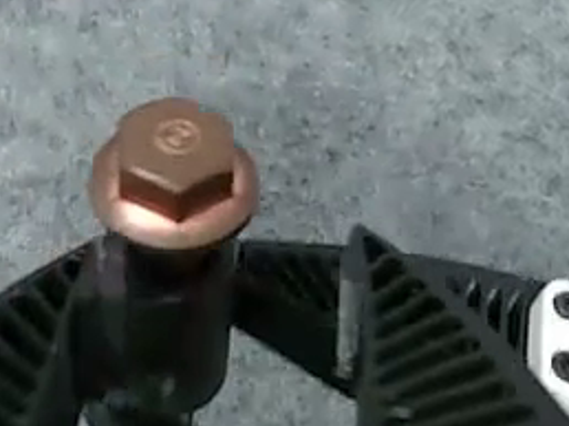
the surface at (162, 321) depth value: 13.0 centimetres
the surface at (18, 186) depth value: 30.0 centimetres
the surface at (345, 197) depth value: 32.0 centimetres
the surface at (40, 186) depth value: 30.2 centimetres
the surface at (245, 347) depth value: 29.3 centimetres
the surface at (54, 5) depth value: 32.9 centimetres
